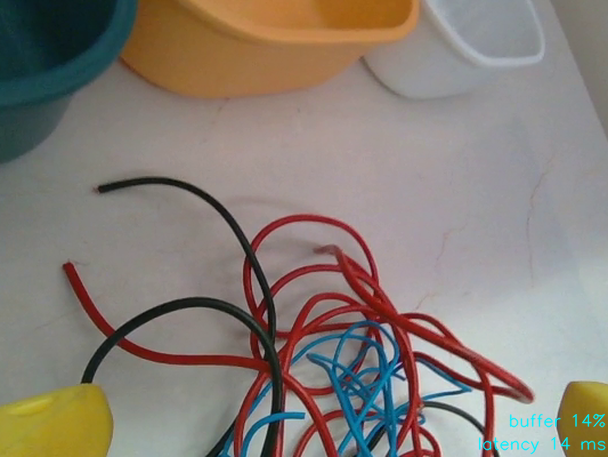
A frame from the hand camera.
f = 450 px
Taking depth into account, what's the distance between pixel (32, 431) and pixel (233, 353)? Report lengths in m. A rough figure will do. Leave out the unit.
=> 0.11
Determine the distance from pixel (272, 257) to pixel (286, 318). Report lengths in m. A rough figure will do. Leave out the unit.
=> 0.03
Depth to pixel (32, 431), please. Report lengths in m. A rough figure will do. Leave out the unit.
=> 0.07
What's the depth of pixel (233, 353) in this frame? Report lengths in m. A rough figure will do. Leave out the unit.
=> 0.18
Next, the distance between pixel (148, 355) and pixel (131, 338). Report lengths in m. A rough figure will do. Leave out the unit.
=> 0.01
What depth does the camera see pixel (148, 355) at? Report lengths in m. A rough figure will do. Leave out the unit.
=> 0.16
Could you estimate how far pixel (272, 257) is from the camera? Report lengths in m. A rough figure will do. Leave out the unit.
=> 0.21
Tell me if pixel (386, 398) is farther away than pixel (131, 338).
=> yes
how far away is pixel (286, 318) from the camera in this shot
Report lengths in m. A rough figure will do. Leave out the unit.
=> 0.20
